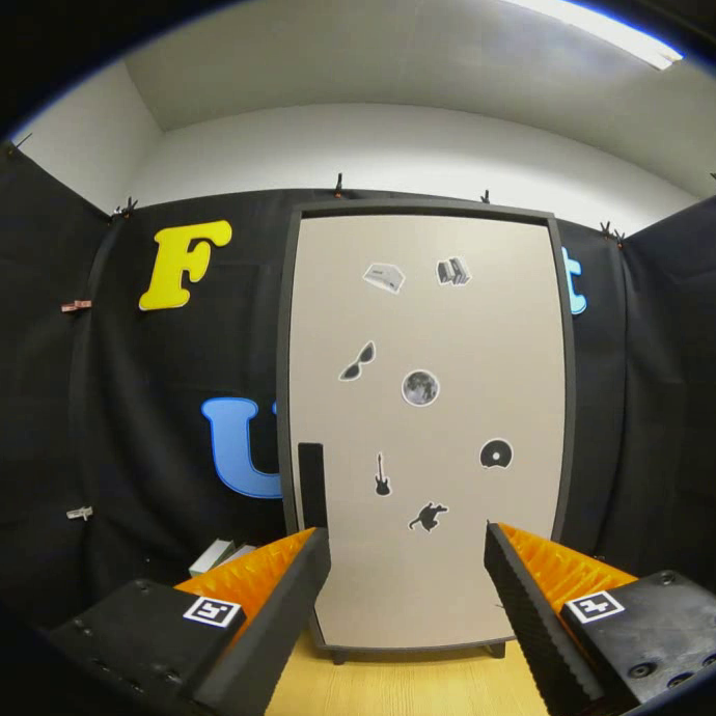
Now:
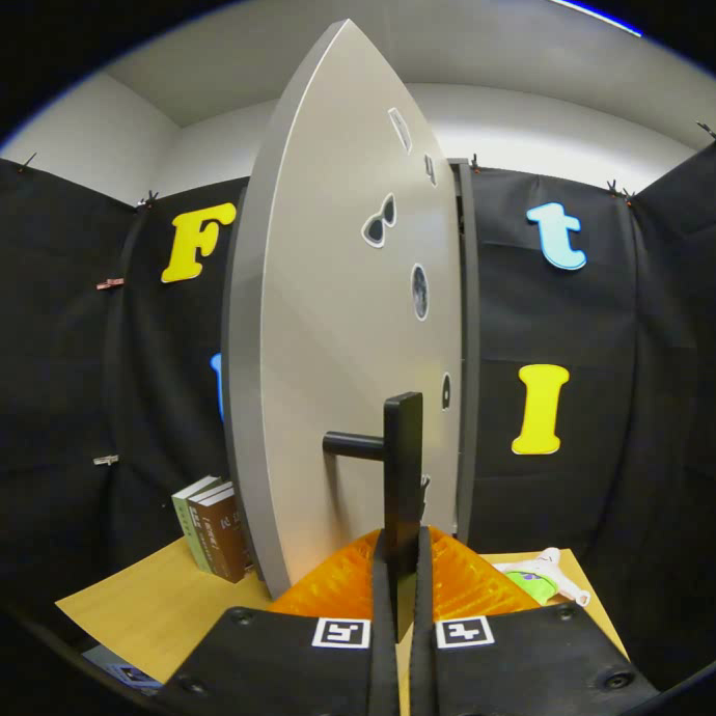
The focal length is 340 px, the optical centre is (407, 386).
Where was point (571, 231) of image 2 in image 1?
[573, 275]
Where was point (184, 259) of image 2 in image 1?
[167, 284]
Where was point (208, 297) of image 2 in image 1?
[197, 331]
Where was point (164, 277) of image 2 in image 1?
[142, 303]
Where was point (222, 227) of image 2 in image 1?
[216, 249]
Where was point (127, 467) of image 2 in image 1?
[103, 522]
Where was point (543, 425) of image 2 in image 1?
hidden
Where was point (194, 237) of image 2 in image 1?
[181, 257]
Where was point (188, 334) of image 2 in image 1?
[169, 374]
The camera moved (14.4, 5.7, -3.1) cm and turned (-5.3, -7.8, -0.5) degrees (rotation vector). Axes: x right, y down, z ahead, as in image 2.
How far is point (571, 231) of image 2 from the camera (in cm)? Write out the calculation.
Same point in image 1: (573, 275)
Lens distortion: too large to triangulate
Estimated depth ~ 97.6 cm
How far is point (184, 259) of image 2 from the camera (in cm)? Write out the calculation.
Same point in image 1: (167, 284)
Lens distortion: too large to triangulate
Estimated depth ~ 85.2 cm
